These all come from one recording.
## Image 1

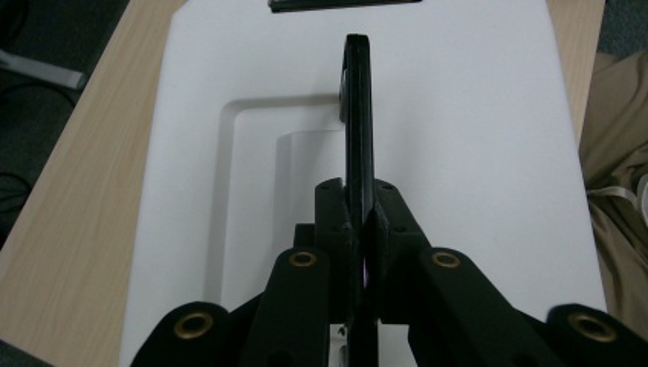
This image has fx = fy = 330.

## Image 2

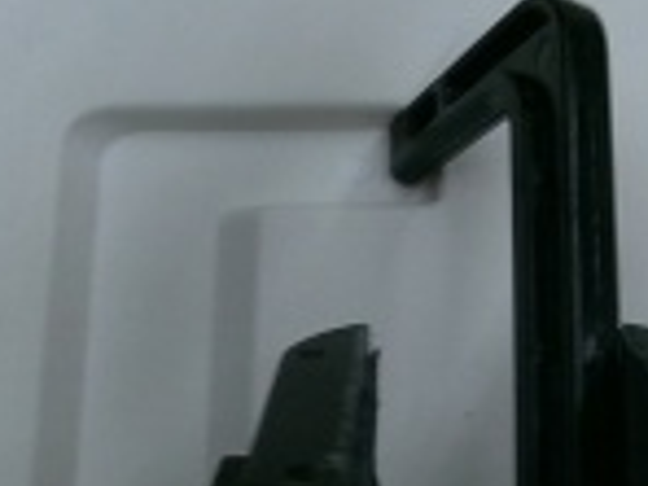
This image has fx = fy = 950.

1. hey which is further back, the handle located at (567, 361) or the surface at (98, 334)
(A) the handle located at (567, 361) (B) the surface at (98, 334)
B
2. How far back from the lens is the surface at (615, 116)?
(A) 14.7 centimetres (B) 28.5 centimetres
A
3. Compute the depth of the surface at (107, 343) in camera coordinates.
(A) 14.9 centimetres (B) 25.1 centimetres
A
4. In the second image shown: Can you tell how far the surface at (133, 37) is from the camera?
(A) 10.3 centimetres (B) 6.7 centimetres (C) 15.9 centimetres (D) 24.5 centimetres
C
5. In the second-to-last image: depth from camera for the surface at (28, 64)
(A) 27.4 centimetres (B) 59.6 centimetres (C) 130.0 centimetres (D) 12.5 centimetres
C
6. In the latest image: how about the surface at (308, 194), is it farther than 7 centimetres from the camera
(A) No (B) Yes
B
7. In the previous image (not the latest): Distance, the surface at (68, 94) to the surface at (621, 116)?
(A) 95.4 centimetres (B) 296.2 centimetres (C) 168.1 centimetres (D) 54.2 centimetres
C
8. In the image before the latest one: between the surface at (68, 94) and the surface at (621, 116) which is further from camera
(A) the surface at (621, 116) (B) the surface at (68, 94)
B
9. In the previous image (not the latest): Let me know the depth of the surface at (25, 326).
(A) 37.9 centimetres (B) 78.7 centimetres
A
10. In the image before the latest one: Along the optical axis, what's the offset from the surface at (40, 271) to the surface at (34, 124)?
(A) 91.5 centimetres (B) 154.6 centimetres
A
